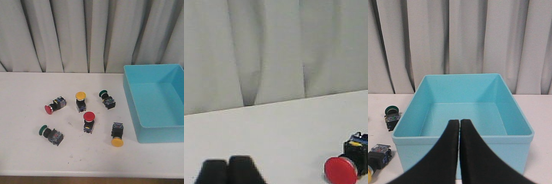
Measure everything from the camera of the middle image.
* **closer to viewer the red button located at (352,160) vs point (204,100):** the red button located at (352,160)
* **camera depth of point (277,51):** 627 mm
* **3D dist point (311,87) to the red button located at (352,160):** 231 mm
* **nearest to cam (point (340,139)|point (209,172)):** point (209,172)
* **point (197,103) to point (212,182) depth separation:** 542 mm
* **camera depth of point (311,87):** 674 mm
